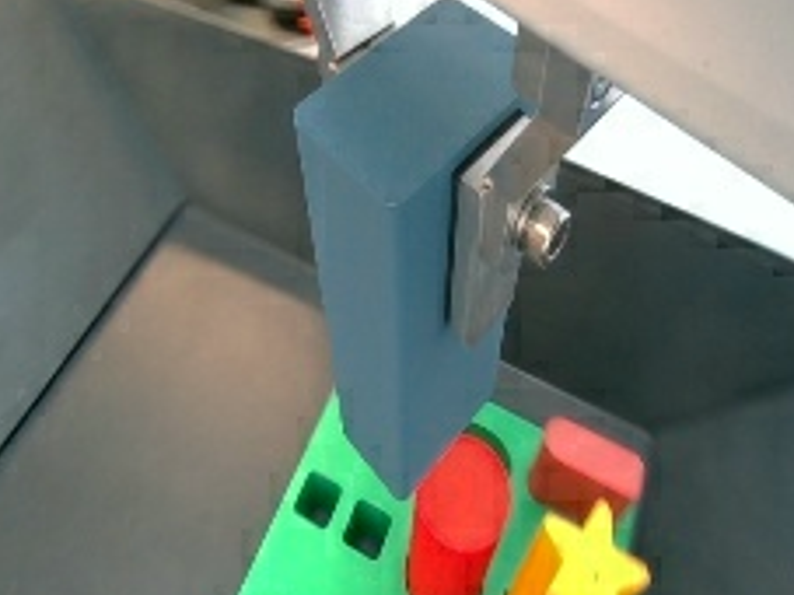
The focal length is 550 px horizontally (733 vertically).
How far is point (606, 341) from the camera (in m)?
0.45
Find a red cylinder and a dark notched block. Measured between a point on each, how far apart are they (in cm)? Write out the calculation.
Red cylinder: at (463, 505), depth ≈ 28.0 cm
Dark notched block: at (386, 141), depth ≈ 11.6 cm
Difference across the image ≈ 9.7 cm
Depth difference = 28.0 - 11.6 = 16.4 cm
Distance = √(difference across the image² + depth difference²) = √(9.7² + 16.4²) = 19.1 cm
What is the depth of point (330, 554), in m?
0.37
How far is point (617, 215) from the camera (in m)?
0.40
